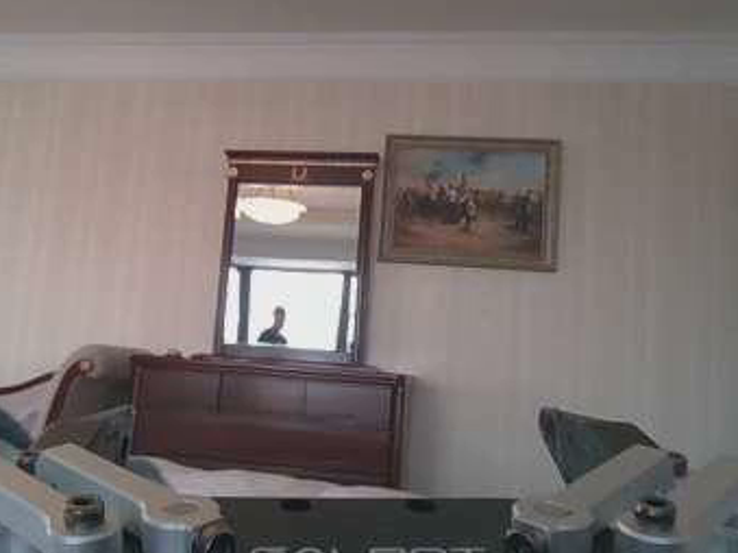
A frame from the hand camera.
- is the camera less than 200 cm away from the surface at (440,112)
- no
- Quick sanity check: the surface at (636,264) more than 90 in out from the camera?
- yes
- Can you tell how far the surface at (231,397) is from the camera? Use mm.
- Around 3518 mm.
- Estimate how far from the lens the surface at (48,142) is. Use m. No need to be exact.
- Approximately 4.24 m.
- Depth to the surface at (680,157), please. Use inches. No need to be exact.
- Roughly 154 in from the viewpoint.
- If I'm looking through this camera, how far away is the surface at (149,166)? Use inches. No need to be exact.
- Around 164 in.
